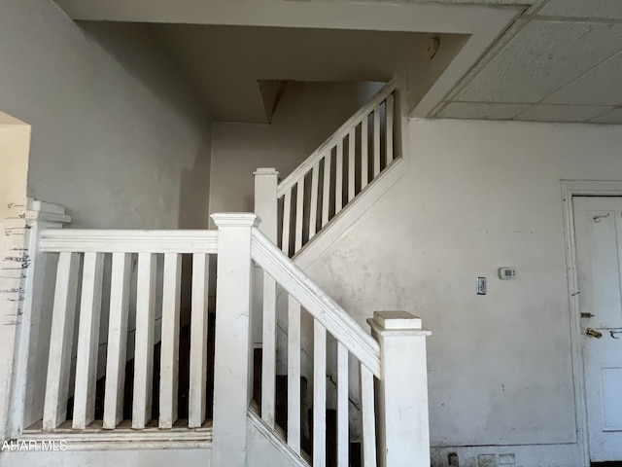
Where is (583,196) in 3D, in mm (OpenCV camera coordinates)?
(2163, -297, 2373)

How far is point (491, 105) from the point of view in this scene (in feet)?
6.96

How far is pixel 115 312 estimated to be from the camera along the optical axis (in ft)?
3.90

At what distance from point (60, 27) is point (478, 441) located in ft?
11.2

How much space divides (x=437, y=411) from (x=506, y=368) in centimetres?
61

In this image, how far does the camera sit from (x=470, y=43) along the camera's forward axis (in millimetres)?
1471

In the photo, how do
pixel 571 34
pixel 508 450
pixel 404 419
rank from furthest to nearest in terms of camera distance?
pixel 508 450, pixel 571 34, pixel 404 419

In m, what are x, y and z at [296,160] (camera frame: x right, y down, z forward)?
(-0.17, -0.87, 3.54)

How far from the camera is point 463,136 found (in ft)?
7.70

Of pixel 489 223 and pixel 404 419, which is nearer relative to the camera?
pixel 404 419

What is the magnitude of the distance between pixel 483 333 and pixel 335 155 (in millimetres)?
1786

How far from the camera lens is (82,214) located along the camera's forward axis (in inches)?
58.0

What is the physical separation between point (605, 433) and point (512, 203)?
5.94 feet

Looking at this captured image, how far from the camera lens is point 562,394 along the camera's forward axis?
7.23 ft

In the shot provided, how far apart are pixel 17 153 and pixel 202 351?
1.05 meters

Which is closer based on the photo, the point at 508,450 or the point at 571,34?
the point at 571,34

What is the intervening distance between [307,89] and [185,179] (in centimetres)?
188

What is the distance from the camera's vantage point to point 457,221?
7.52 feet

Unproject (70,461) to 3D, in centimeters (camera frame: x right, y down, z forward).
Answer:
(-89, 84, 110)

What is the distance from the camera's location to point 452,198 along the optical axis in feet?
7.55

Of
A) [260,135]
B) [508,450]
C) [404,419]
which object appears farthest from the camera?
[260,135]

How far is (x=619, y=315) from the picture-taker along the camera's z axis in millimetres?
2307

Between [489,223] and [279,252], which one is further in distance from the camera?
[489,223]
